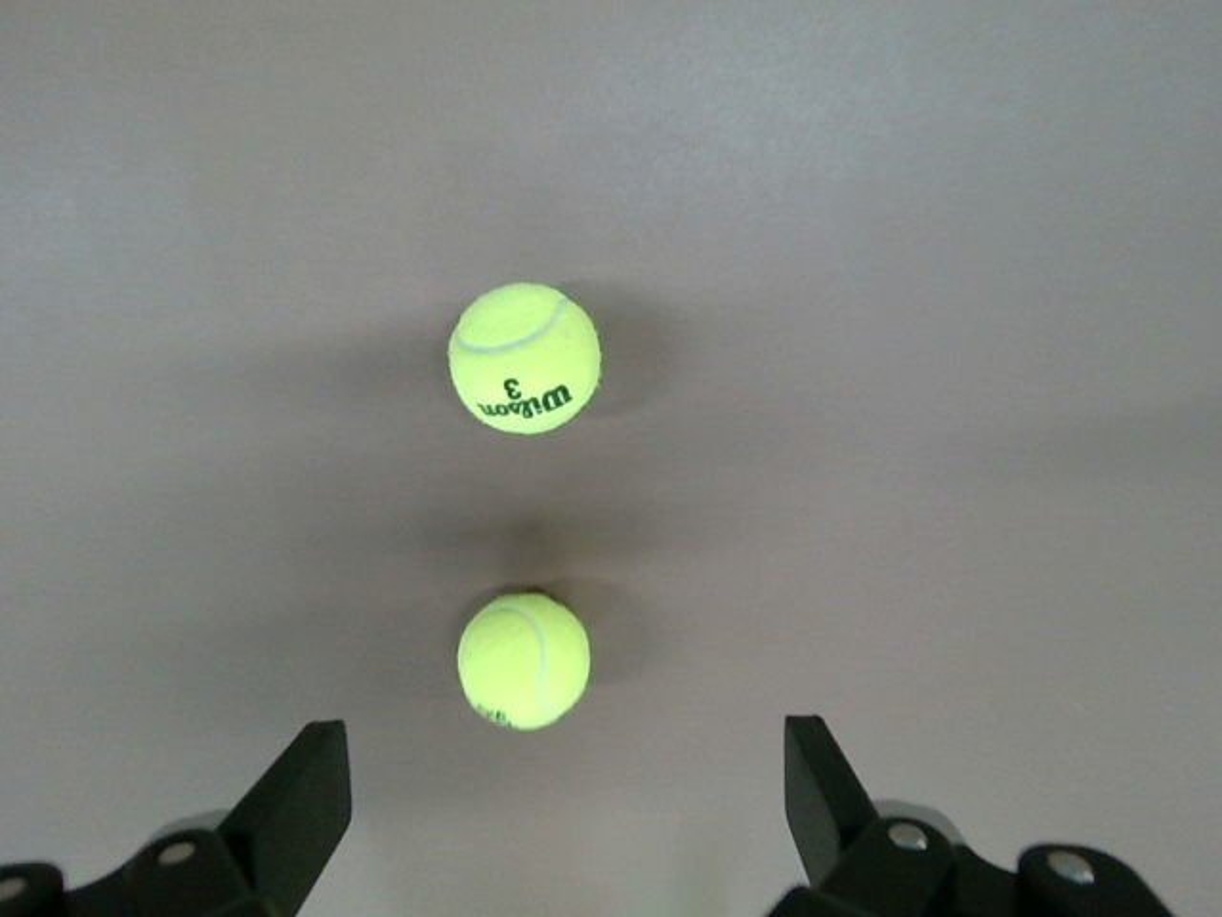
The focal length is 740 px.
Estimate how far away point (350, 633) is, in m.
0.417
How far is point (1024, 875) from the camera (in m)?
0.096
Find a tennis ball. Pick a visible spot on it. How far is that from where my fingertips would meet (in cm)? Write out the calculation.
Where the fingertips would meet: pixel (566, 730), depth ≈ 16.4 cm
Tennis ball: pixel (524, 342), depth ≈ 30.5 cm
Ahead = object depth - fingertip depth = 30.5 - 16.4 = 14.1 cm
Right of the fingertips ≈ -2.7 cm
Down from the fingertips ≈ -10.9 cm
Distance = √(ahead² + right² + down²) = √(14.1² + (-2.7)² + (-10.9)²) = 18.0 cm
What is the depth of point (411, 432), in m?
0.378
